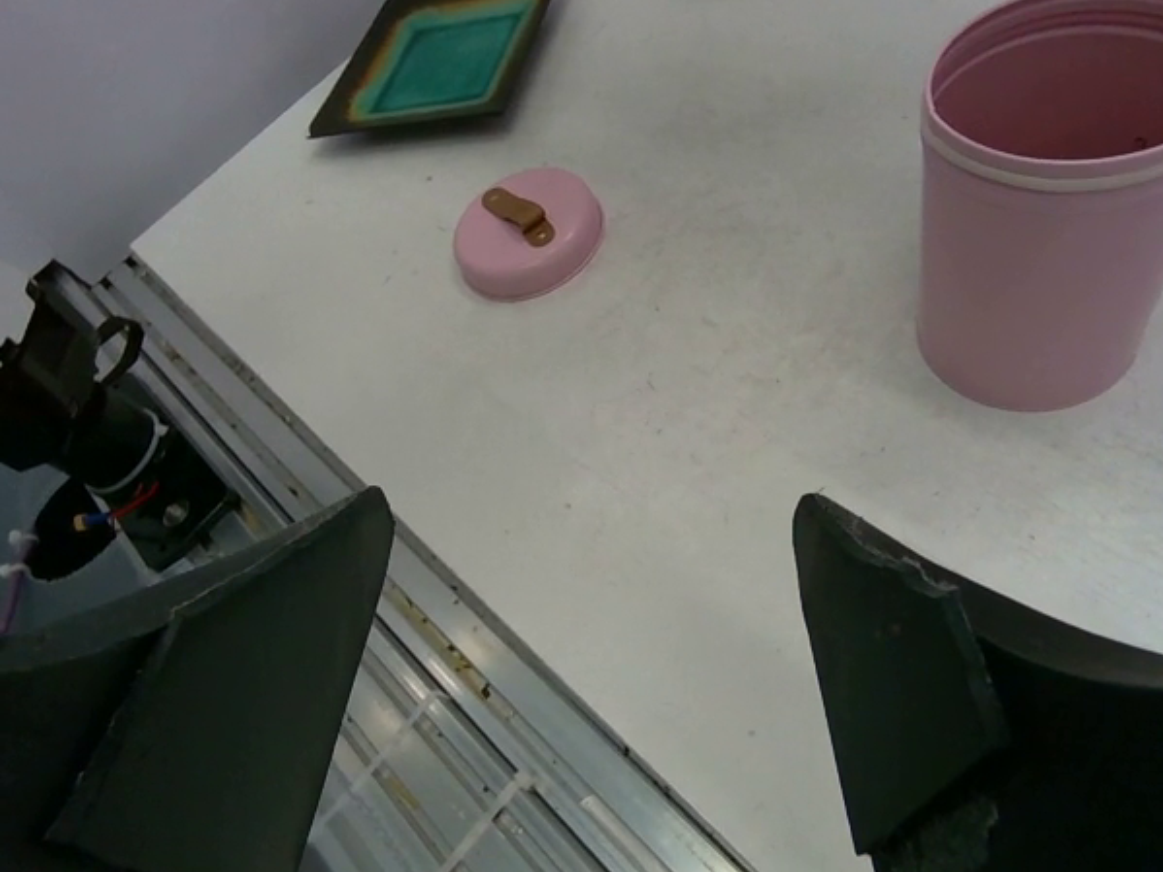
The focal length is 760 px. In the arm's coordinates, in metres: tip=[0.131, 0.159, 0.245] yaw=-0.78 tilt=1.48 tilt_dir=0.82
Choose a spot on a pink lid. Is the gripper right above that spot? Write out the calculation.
Pink lid: at (532, 230)
Where the gripper would land: (767, 746)
Offset right in the image: about -0.121 m
Offset up in the image: about 0.324 m
Image right, in the arm's axes = (cos(yaw), sin(yaw)) = (cos(-0.78), sin(-0.78)) = (0.711, -0.703)
Image up, in the arm's axes = (-sin(yaw), cos(yaw)) = (0.703, 0.711)
Move = offset right * image right + offset up * image up = -0.121 * (0.711, -0.703) + 0.324 * (0.703, 0.711) = (0.142, 0.315) m
Goal = tip + move = (0.131, 0.159) + (0.142, 0.315) = (0.273, 0.474) m
Length of the move = sqrt(0.142^2 + 0.315^2) = 0.346 m
Lined up (within 0.02 m)? 0.346 >= 0.02, so no
